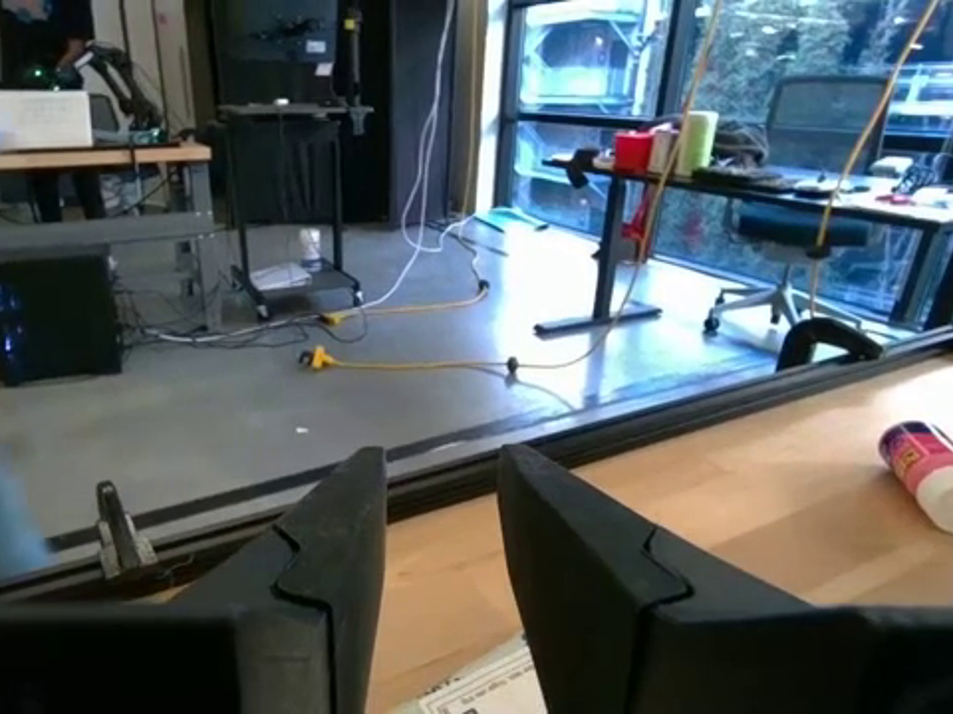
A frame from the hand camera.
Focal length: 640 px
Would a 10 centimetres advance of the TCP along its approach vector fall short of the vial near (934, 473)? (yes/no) yes
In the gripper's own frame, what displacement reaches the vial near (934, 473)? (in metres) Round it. Move 0.33 metres to the right, 0.15 metres down and 0.25 metres forward.
